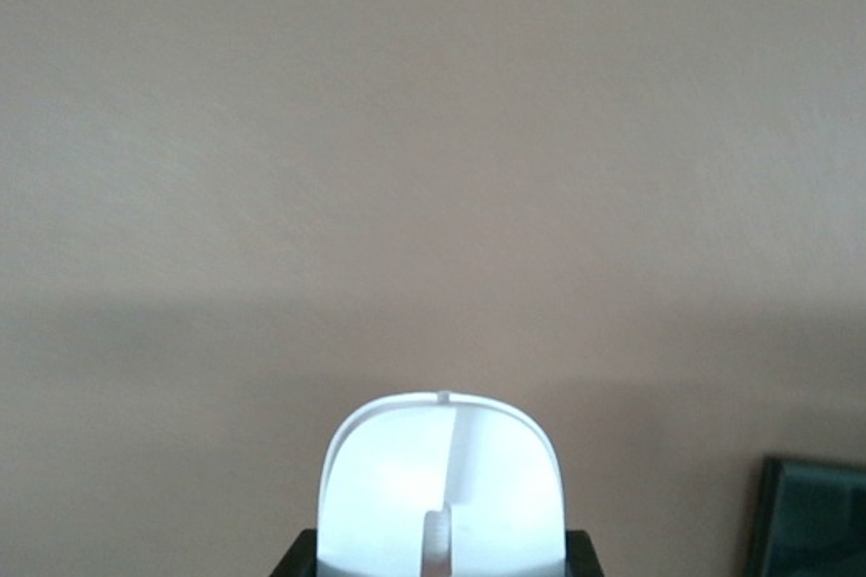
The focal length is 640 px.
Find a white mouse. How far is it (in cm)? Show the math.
Pixel: (439, 574)
Endpoints: (319, 562), (563, 562)
Apparent size = 563 − 319 = 244 px
Physical size ≈ 5.2 cm
Depth = focal length × physical size ÷ apparent size = 640 × 5.2 ÷ 244 = 13.6 cm
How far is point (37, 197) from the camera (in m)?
0.244
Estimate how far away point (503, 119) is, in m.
0.230
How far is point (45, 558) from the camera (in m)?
0.263
